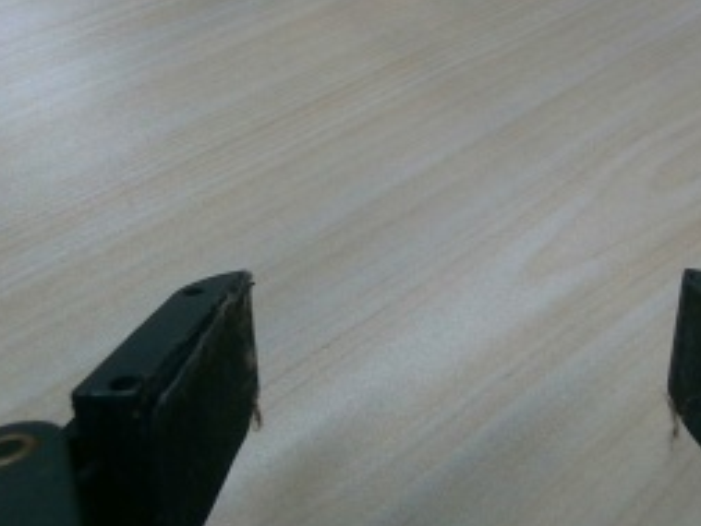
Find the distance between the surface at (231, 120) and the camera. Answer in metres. 0.182
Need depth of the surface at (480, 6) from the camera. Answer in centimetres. 21.9
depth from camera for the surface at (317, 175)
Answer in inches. 6.7
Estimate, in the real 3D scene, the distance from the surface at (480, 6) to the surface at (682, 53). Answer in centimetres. 7.6
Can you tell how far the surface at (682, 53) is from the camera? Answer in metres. 0.205
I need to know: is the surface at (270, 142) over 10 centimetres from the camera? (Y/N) Y
